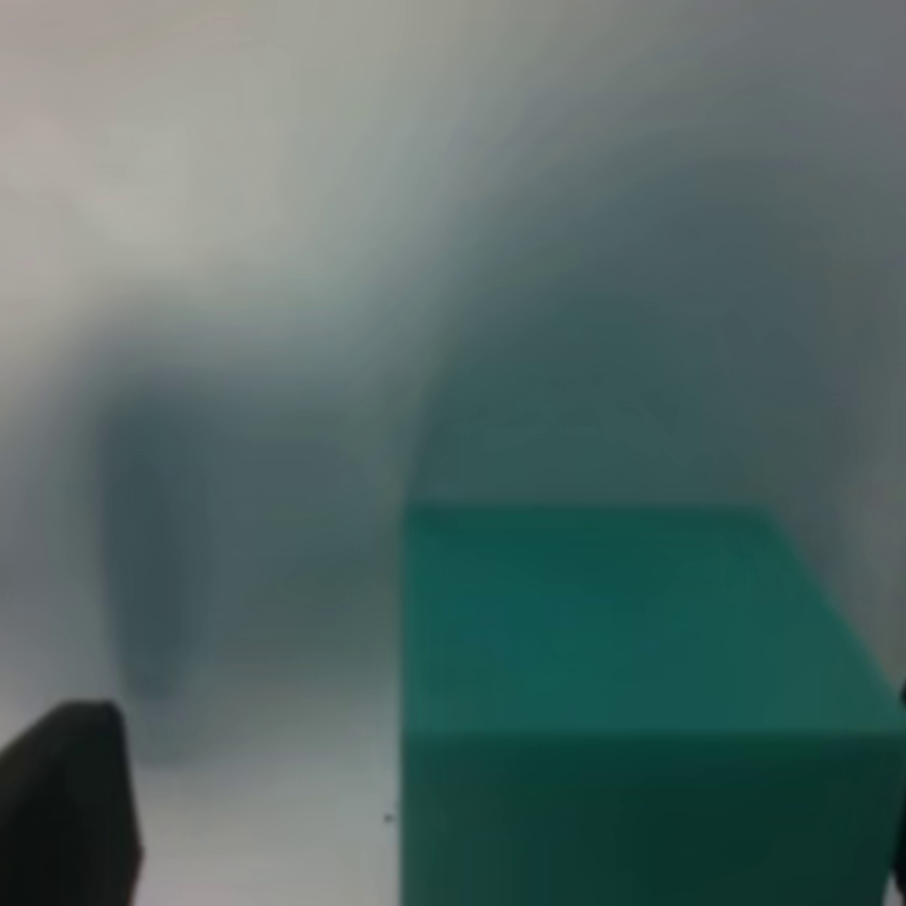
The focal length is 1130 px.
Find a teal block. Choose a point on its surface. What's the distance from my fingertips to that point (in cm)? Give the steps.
Where the fingertips would meet: pixel (498, 751), depth ≈ 12.0 cm
Teal block: pixel (650, 721), depth ≈ 9.4 cm
Forward = object depth - fingertip depth = 9.4 - 12.0 = -2.6 cm
Right of the fingertips ≈ 1.2 cm
Down from the fingertips ≈ -0.9 cm
Straight-line distance = sqrt(forward^2 + right^2 + down^2) = sqrt((-2.6)^2 + 1.2^2 + (-0.9)^2) = 3.0 cm
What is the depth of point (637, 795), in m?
0.095
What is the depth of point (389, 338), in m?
0.125
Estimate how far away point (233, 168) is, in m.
0.118
